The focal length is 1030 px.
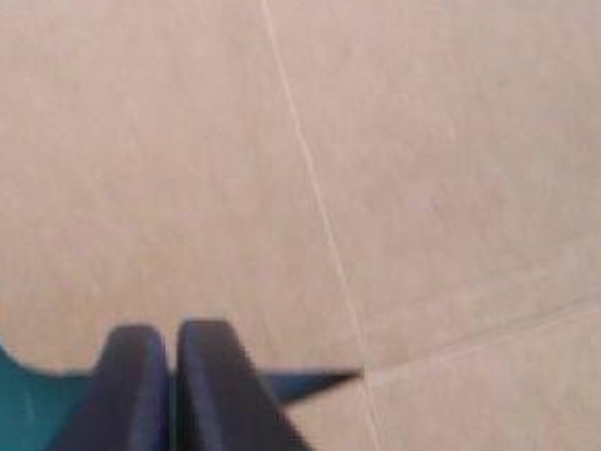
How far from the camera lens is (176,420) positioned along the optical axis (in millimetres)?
105

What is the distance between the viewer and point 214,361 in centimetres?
11.0

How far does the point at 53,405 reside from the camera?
1.097 feet

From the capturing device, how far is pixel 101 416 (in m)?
0.10
